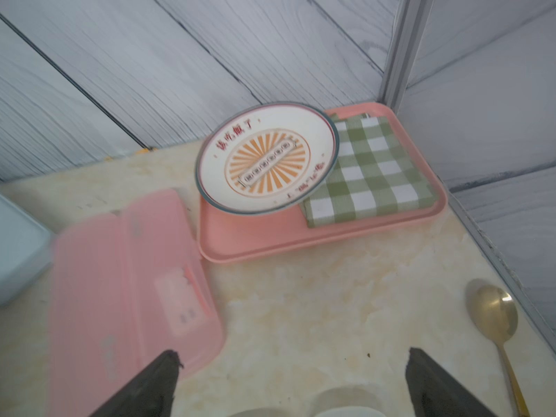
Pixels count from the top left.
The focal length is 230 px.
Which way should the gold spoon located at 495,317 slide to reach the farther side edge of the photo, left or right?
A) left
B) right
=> A
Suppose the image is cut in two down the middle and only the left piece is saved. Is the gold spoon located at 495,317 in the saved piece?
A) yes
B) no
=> B
